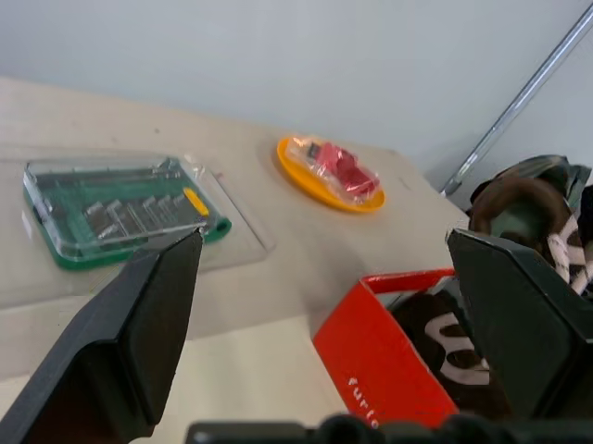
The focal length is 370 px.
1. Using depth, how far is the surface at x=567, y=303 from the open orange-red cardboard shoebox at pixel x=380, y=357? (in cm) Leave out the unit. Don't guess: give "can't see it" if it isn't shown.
21.7
